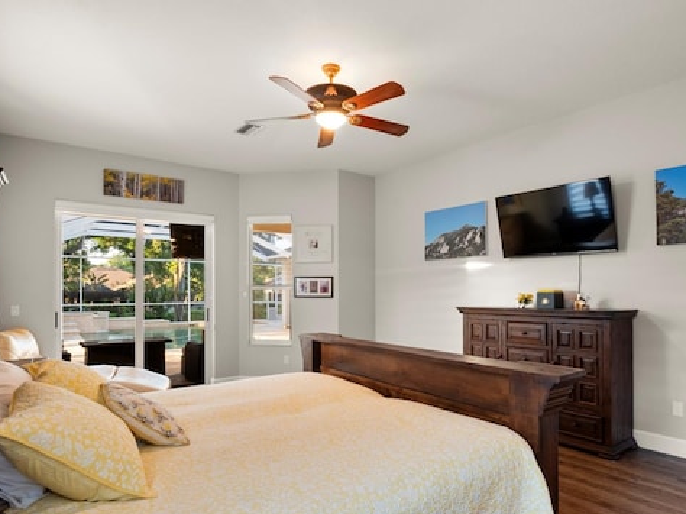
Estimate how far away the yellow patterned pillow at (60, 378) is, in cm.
199.1
